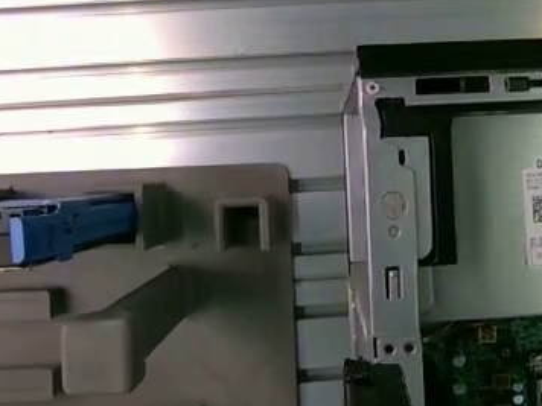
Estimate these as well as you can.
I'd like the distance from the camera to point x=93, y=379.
roughly 24.7 cm
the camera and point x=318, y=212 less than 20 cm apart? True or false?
false
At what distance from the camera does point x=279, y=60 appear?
roughly 37.9 cm
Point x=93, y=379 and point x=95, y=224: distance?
roughly 7.6 cm
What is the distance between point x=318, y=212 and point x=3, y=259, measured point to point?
roughly 19.5 cm
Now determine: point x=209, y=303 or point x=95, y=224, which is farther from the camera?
point x=209, y=303
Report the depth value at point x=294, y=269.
roughly 38.5 cm
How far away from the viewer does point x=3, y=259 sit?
roughly 23.6 cm
